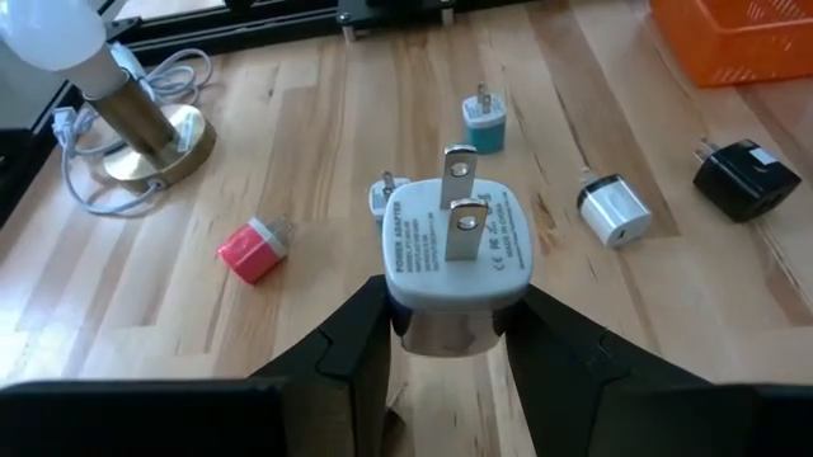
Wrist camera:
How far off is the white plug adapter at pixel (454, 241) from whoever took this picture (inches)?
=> 2.9 in
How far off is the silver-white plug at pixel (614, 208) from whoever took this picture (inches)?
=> 9.7 in
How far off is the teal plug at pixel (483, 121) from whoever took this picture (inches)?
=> 11.9 in
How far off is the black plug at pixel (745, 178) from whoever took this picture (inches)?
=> 9.5 in
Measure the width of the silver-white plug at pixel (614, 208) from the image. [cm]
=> 3.2 cm
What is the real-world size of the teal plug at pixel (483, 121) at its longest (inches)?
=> 1.9 in
